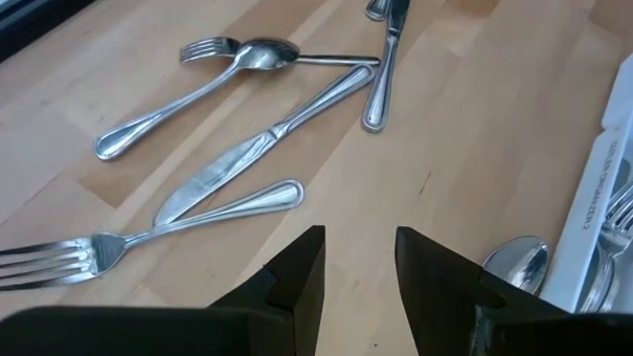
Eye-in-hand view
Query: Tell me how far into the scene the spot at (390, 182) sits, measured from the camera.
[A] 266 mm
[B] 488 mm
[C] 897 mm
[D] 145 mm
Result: [A] 266 mm
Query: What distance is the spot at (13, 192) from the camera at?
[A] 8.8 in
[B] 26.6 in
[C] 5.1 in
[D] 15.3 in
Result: [A] 8.8 in
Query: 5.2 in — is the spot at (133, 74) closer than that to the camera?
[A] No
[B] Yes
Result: [A] No
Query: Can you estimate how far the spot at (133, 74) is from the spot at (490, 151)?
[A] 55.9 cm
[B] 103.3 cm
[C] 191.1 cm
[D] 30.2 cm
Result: [D] 30.2 cm
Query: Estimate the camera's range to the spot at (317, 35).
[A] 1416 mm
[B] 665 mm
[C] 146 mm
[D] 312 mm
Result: [D] 312 mm
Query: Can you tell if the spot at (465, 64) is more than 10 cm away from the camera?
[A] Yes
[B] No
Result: [A] Yes
